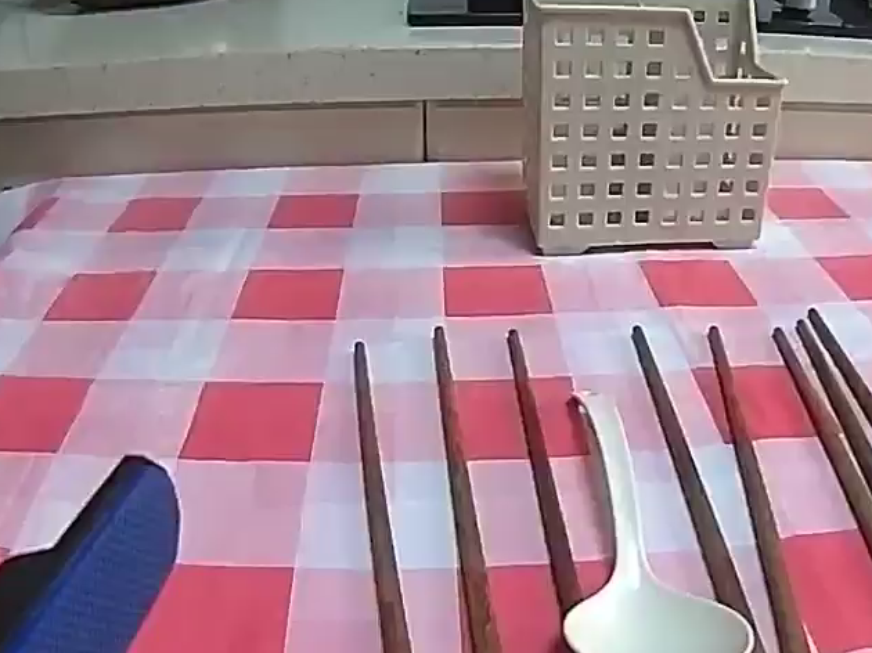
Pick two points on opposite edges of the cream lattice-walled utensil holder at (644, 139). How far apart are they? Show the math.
Physical size ≈ 15.0 cm
Edges: (525, 121), (779, 121)
Apparent size = 779 − 525 = 254 px
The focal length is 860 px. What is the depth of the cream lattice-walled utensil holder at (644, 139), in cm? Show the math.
Distance from the camera = focal length × physical size ÷ apparent size = 860 × 15.0 ÷ 254 = 50.8 cm
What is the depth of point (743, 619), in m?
0.254
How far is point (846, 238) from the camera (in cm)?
54.2
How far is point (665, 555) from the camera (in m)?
0.285
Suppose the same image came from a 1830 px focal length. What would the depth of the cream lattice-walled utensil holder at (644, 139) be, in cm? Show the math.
Distance from the camera = focal length × physical size ÷ apparent size = 1830 × 15.0 ÷ 254 = 108.1 cm
